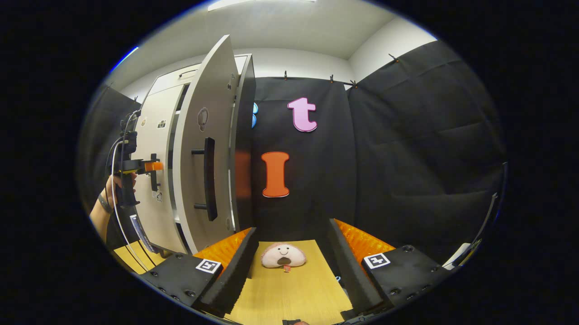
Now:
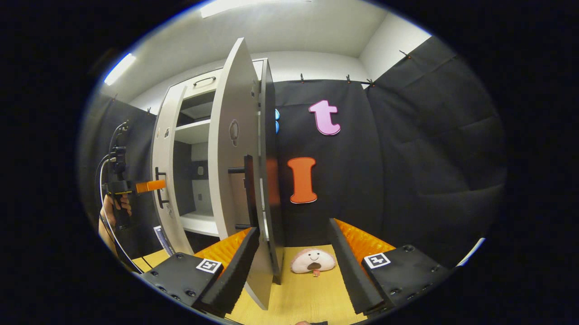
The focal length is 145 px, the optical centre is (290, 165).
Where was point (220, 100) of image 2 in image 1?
[192, 90]
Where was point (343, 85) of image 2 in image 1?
[325, 85]
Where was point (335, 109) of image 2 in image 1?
[314, 107]
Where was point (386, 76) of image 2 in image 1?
[369, 78]
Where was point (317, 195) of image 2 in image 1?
[289, 190]
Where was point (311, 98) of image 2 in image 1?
[291, 95]
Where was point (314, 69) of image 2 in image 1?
[301, 68]
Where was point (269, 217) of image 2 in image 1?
[235, 207]
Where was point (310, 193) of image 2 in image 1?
[282, 187]
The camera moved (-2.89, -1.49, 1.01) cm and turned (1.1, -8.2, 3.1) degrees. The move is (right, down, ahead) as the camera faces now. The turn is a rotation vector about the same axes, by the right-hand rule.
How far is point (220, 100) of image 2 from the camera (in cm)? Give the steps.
Same point in image 1: (192, 90)
Lens distortion: too large to triangulate
Depth ≈ 13.5 cm
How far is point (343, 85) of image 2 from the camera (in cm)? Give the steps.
Same point in image 1: (325, 85)
Lens distortion: too large to triangulate
Depth ≈ 69.8 cm
